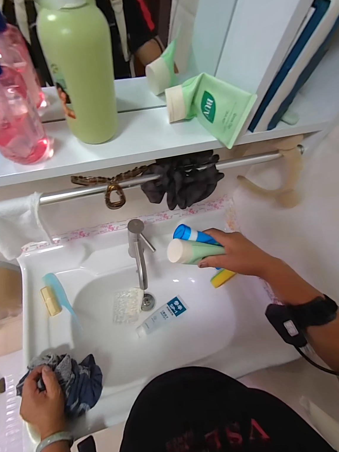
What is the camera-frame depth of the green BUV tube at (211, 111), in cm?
27.7
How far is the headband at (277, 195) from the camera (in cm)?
42.1
